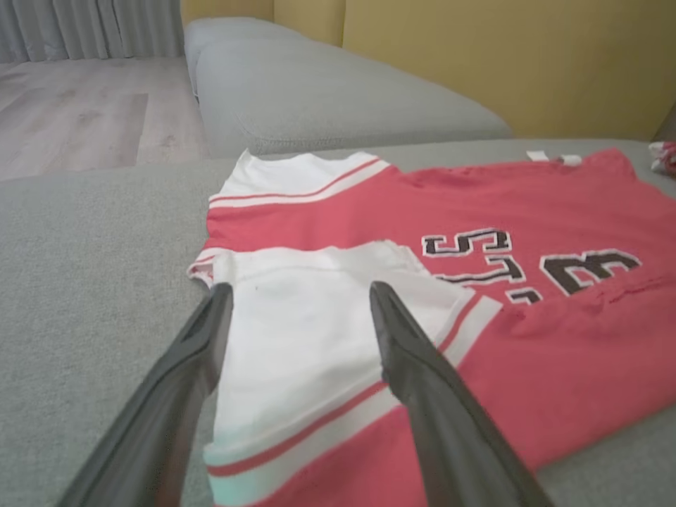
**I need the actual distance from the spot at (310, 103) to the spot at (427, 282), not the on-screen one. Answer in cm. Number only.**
52.2

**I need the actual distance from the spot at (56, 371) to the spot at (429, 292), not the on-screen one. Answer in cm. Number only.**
18.5

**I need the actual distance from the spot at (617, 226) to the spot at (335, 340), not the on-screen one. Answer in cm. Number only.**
25.8

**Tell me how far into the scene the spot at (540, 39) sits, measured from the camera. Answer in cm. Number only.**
69.7

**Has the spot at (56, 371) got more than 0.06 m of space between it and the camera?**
Yes

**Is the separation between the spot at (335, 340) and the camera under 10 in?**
Yes

